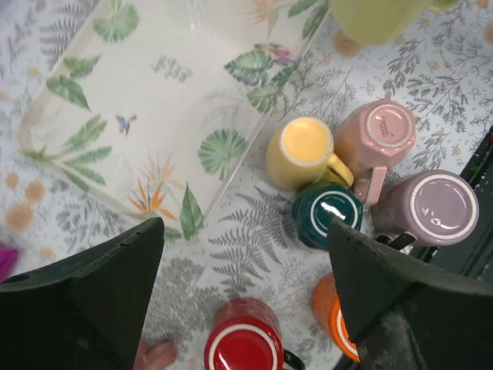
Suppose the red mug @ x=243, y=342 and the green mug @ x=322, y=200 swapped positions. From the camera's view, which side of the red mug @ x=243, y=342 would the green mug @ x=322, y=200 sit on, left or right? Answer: Left
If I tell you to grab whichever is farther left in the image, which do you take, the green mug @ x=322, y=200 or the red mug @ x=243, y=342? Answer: The red mug
